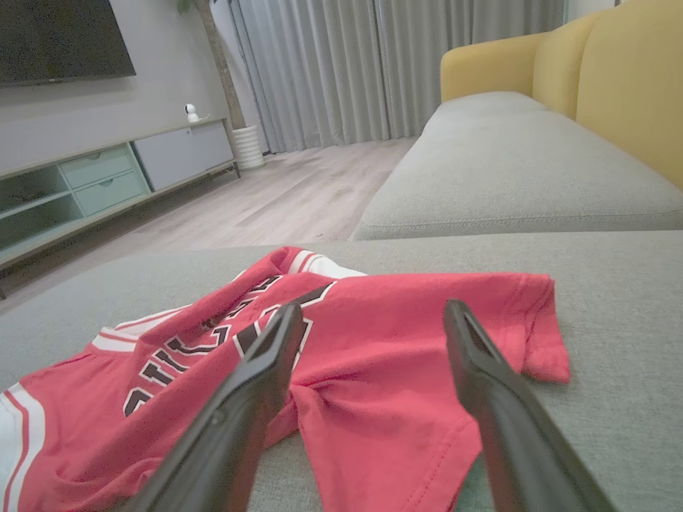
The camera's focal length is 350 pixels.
[request] For the spot at pixel (454, 130) and the garment at pixel (368, 355), whose distance to the camera is larger?
[reply] The spot at pixel (454, 130).
[request] Depth of the spot at pixel (354, 94) minus depth of the spot at pixel (68, 314) (cm)? Roughly is fine.
[reply] 323 centimetres.
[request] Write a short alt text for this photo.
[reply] A gripper reaches toward a red jersey lying on a grey sofa in a living room.
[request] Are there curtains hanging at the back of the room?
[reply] Yes, grey ones
[request] What's the camera depth reading for the spot at pixel (108, 448) (cm)? Roughly is fine.
[reply] 19 centimetres.
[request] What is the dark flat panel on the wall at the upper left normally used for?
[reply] Watching shows and videos
[request] I want the depth gap: how far behind the spot at pixel (457, 493) is the spot at pixel (409, 183) (cm)? Roughly is fine.
[reply] 58 centimetres.
